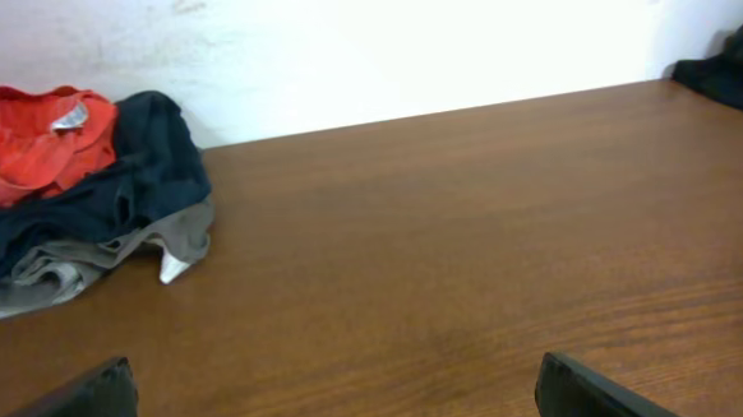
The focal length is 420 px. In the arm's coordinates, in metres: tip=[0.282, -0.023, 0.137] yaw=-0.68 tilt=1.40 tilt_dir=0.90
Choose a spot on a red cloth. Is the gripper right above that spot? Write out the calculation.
Red cloth: at (4, 154)
Where the gripper would land: below the image
Offset right in the image ≈ -0.282 m
Offset up in the image ≈ 0.254 m
Image right, in the arm's axes = (cos(yaw), sin(yaw)) = (cos(-0.68), sin(-0.68)) = (0.778, -0.629)
Image up, in the arm's axes = (-sin(yaw), cos(yaw)) = (0.629, 0.778)
Move = offset right · image right + offset up · image up = -0.282 · (0.778, -0.629) + 0.254 · (0.629, 0.778) = (-0.060, 0.375) m
Goal = tip + move = (0.282, -0.023) + (-0.060, 0.375) = (0.222, 0.352) m
Distance to move = √((-0.060)² + 0.375²) = 0.380 m
Lined up (within 0.02 m)? 0.380 ≥ 0.02, so no
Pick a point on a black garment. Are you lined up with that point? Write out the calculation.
Black garment: at (152, 184)
Where the gripper would land: below the image
Offset right in the image ≈ -0.164 m
Offset up in the image ≈ 0.249 m
Image right, in the arm's axes = (cos(yaw), sin(yaw)) = (cos(-0.68), sin(-0.68)) = (0.778, -0.629)
Image up, in the arm's axes = (-sin(yaw), cos(yaw)) = (0.629, 0.778)
Move = offset right · image right + offset up · image up = -0.164 · (0.778, -0.629) + 0.249 · (0.629, 0.778) = (0.029, 0.297) m
Goal = tip + move = (0.282, -0.023) + (0.029, 0.297) = (0.311, 0.274) m
Distance to move = √(0.029² + 0.297²) = 0.298 m
Lined up (within 0.02 m)? 0.298 ≥ 0.02, so no
